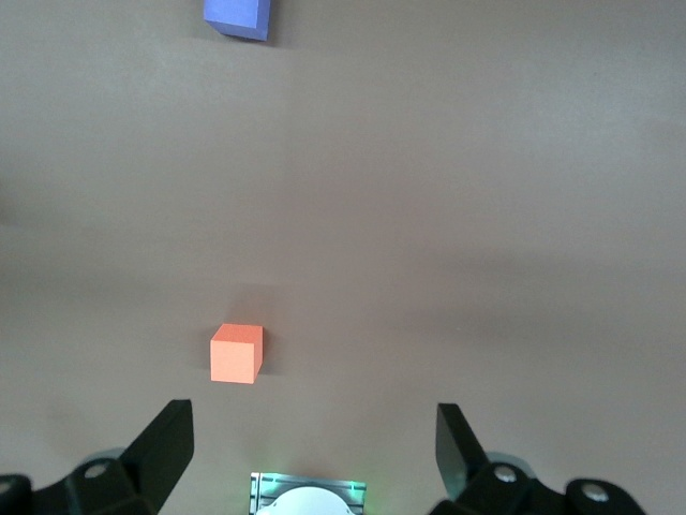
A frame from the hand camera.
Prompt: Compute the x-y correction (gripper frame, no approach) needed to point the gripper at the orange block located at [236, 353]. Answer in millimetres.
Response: The alignment correction needed for the orange block located at [236, 353] in the gripper's frame is 136 mm to the left and 116 mm down.

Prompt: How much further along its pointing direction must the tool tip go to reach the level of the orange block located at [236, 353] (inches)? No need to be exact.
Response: For the fingertips to be even with the orange block located at [236, 353], the arm must advance 16 in.

